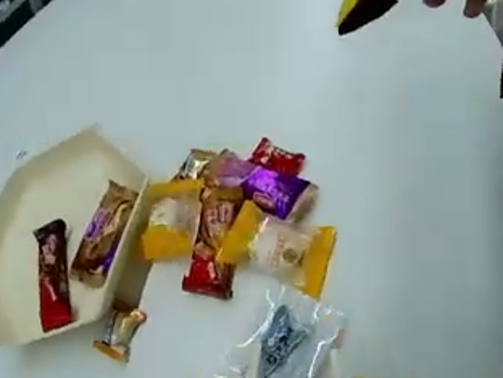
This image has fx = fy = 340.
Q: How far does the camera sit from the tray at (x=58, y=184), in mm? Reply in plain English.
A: The range from the camera to the tray at (x=58, y=184) is 286 mm.
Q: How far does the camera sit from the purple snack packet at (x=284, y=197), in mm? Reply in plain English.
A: The range from the camera to the purple snack packet at (x=284, y=197) is 245 mm.
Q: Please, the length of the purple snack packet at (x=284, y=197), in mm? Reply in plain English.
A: Judging from the image, the purple snack packet at (x=284, y=197) is about 52 mm long.
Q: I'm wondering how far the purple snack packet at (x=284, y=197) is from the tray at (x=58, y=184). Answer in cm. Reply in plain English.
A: A string stretched from the tray at (x=58, y=184) to the purple snack packet at (x=284, y=197) would measure 23.9 cm.
